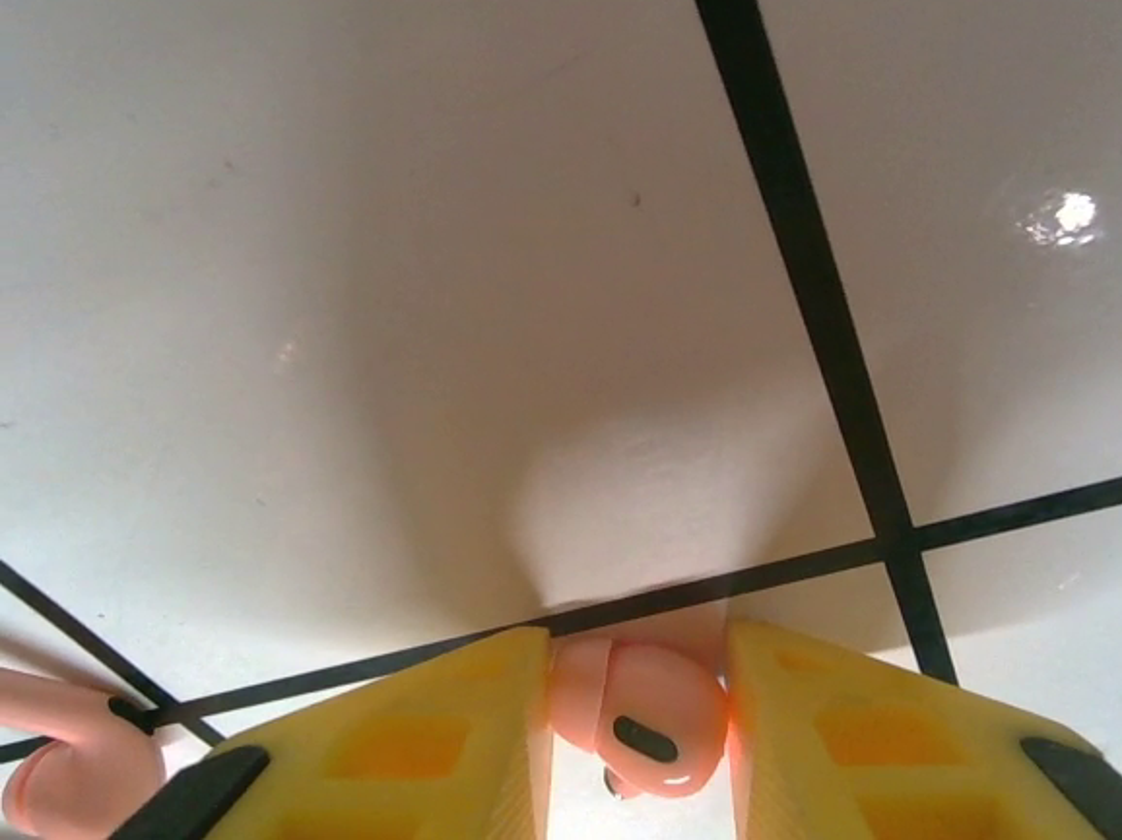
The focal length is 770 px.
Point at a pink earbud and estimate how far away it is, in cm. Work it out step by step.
Pixel: (635, 705)
Edges: (638, 645), (638, 792)
Size in the image = 792 - 645 = 147 px
True size ~ 1.6 cm
Depth = focal length * true size / size in the image = 770 * 1.6 / 147 = 8.4 cm
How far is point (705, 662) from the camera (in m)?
0.094
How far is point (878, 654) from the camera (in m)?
0.093
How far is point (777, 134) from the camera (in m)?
0.057
